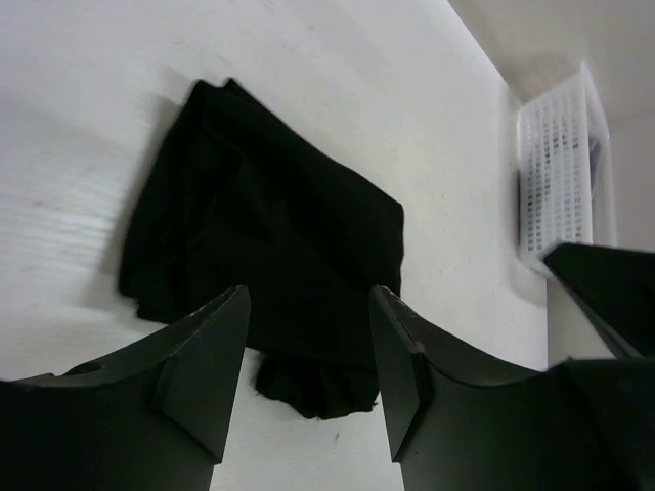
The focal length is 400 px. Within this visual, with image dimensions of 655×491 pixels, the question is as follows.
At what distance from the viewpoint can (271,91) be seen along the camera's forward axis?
0.282 m

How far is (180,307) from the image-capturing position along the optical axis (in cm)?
20.5

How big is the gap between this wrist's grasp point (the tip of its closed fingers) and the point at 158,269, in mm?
91

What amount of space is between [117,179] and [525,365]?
630 mm

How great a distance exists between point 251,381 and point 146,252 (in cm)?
10.8

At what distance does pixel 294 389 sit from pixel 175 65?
21.2 centimetres

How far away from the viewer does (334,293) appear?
11.26 inches

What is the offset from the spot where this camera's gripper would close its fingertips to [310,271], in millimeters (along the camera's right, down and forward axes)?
(-2, -3, 127)

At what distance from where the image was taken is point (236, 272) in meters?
0.233

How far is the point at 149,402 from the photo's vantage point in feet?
0.225

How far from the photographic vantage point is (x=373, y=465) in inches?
13.16

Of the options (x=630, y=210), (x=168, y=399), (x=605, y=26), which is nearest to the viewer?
(x=168, y=399)

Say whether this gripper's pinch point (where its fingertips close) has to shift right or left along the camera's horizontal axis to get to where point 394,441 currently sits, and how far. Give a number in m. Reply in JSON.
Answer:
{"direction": "right", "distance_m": 0.024}

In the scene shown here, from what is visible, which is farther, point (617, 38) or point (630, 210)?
point (630, 210)

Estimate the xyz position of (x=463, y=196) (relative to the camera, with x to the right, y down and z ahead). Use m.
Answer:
(0.178, -0.068, 0.495)

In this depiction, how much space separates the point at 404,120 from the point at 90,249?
32.3 centimetres

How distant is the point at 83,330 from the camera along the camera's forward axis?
18.8 centimetres

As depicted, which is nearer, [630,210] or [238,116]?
[238,116]

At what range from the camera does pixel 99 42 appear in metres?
0.202

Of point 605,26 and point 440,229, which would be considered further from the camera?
point 605,26

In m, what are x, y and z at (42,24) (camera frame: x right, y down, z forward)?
(-0.130, -0.106, 0.185)

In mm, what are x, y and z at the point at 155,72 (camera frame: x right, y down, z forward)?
(-93, -101, 222)

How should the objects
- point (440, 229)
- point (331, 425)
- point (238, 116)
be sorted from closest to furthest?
point (238, 116)
point (331, 425)
point (440, 229)

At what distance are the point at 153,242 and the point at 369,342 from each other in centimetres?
16.3

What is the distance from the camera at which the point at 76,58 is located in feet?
0.635

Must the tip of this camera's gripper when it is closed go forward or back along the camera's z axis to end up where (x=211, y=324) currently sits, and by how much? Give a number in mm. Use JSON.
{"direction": "back", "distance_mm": 44}

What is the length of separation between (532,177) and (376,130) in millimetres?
385
